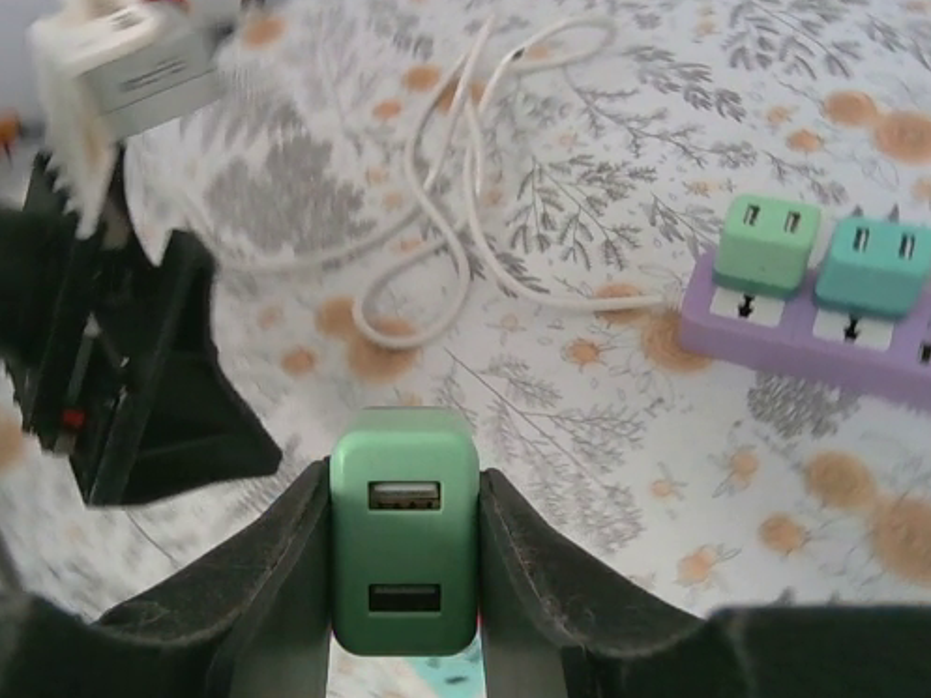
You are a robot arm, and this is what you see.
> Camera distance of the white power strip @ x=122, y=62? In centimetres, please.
Approximately 21.8cm
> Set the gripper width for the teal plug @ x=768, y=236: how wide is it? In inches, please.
Approximately 1.6in
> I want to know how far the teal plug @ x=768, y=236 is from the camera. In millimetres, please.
Approximately 340mm
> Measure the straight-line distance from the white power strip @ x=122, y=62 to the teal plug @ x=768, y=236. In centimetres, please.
Approximately 28.1cm
